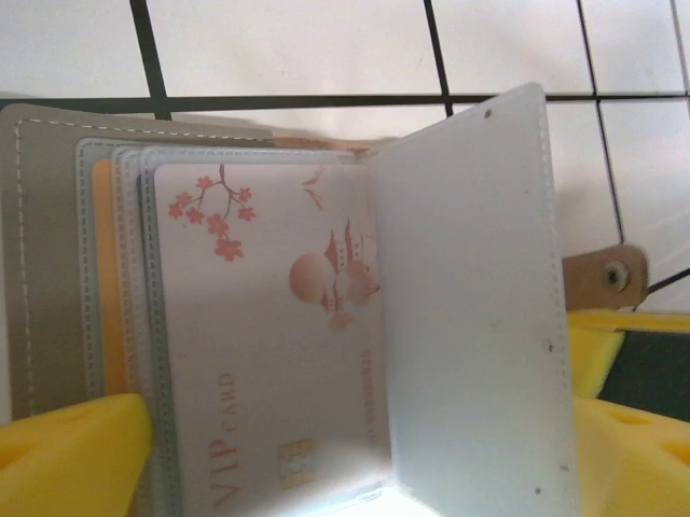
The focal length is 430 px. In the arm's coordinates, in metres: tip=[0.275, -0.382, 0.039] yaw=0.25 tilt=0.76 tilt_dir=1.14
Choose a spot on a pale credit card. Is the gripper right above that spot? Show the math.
Pale credit card: pixel (259, 357)
Spot straight below the gripper: (313, 400)
Error right in the picture ~ -0.014 m
Error up in the picture ~ 0.012 m
Picture right, in the arm's axes = (cos(yaw), sin(yaw)) = (cos(0.25), sin(0.25)) = (0.969, 0.247)
Picture up, in the arm's axes = (-sin(yaw), cos(yaw)) = (-0.247, 0.969)
Move = error right * picture right + error up * picture up = -0.014 * (0.969, 0.247) + 0.012 * (-0.247, 0.969) = (-0.017, 0.008) m
New position = tip + move = (0.275, -0.382) + (-0.017, 0.008) = (0.258, -0.374) m
Distance to move = sqrt((-0.017)**2 + 0.008**2) = 0.019 m
Lined up (within 0.02 m)? 0.019 < 0.02, so yes
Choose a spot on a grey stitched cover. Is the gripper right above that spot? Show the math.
Grey stitched cover: pixel (43, 268)
Spot straight below the gripper: (313, 400)
Error right in the picture ~ -0.060 m
Error up in the picture ~ 0.032 m
Picture right, in the arm's axes = (cos(yaw), sin(yaw)) = (cos(0.25), sin(0.25)) = (0.969, 0.247)
Picture up, in the arm's axes = (-sin(yaw), cos(yaw)) = (-0.247, 0.969)
Move = error right * picture right + error up * picture up = -0.060 * (0.969, 0.247) + 0.032 * (-0.247, 0.969) = (-0.066, 0.016) m
New position = tip + move = (0.275, -0.382) + (-0.066, 0.016) = (0.209, -0.366) m
Distance to move = sqrt((-0.066)**2 + 0.016**2) = 0.068 m
Lined up (within 0.02 m)? 0.068 >= 0.02, so no
